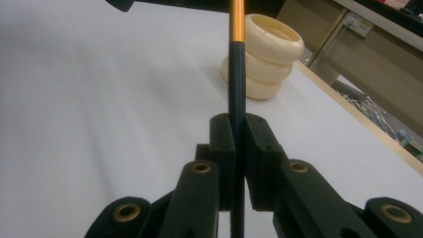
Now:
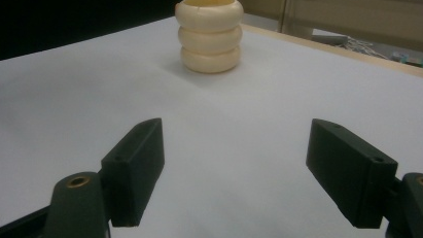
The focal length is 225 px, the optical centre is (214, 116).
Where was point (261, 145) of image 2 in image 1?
hidden
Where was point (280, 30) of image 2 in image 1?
[310, 63]
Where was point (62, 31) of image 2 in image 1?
out of view
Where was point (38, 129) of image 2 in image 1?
[62, 84]
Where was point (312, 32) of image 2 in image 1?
[337, 77]
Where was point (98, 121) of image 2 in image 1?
[122, 101]
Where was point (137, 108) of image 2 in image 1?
[164, 103]
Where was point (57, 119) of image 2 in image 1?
[83, 80]
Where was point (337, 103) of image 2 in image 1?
[350, 180]
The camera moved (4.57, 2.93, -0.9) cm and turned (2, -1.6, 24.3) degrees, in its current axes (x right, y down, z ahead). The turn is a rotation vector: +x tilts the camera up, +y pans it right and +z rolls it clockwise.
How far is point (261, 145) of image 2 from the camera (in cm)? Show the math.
Same point in image 1: hidden, so can't triangulate
Depth ≈ 23.7 cm
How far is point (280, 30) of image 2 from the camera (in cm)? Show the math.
Same point in image 1: (310, 63)
Lens distortion: small
With the camera's turn undone = (310, 63) rotated by (-2, 1.6, -24.3) degrees = (287, 34)
Disparity in x = 287 - 280 = 7 px, too small to triangulate
Depth ≈ 143.2 cm
